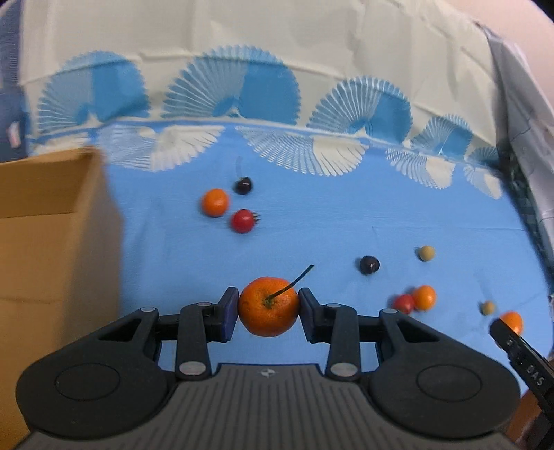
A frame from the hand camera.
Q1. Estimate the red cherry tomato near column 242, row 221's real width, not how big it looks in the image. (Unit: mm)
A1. The real width of the red cherry tomato near column 242, row 221 is roughly 33 mm.

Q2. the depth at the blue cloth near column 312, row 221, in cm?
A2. The depth of the blue cloth near column 312, row 221 is 37.7 cm.

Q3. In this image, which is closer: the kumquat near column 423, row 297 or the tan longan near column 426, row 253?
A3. Of the kumquat near column 423, row 297 and the tan longan near column 426, row 253, nearest the camera position is the kumquat.

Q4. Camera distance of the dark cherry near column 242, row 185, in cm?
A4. The distance from the camera to the dark cherry near column 242, row 185 is 37.4 cm.

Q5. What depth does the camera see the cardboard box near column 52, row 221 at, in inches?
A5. The camera sees the cardboard box near column 52, row 221 at a depth of 10.3 in.

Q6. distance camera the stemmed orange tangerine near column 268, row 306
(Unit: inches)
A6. The depth of the stemmed orange tangerine near column 268, row 306 is 5.0 in.

